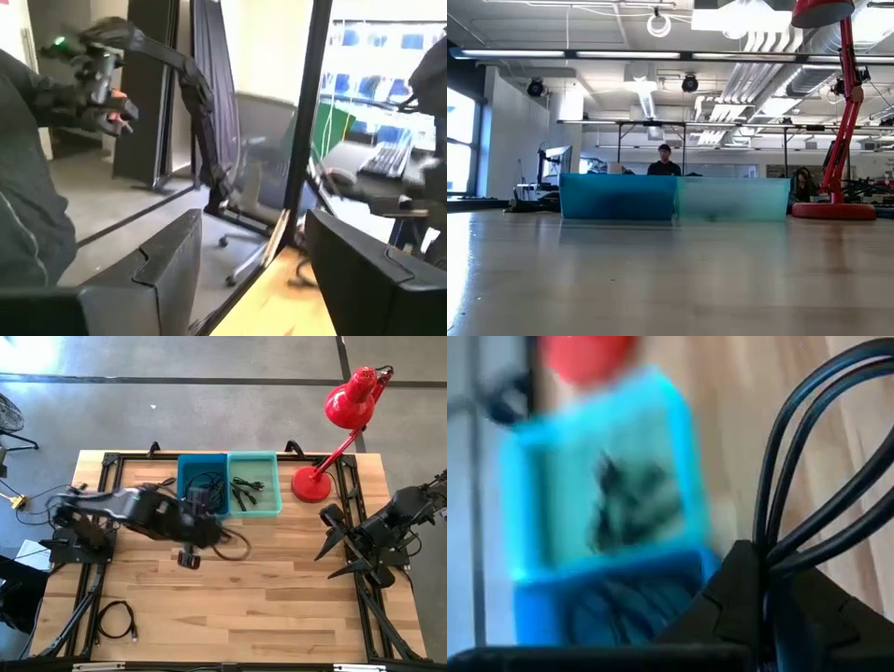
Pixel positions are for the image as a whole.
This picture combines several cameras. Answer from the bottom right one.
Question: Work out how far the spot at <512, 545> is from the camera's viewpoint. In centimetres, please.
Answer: 53.6 cm.

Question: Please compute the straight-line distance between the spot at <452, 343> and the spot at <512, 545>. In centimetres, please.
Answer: 229.7 cm.

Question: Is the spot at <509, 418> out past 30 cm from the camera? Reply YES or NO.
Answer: YES.

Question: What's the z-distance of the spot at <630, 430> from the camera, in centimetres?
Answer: 53.0 cm.

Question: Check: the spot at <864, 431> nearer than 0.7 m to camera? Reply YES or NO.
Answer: YES.

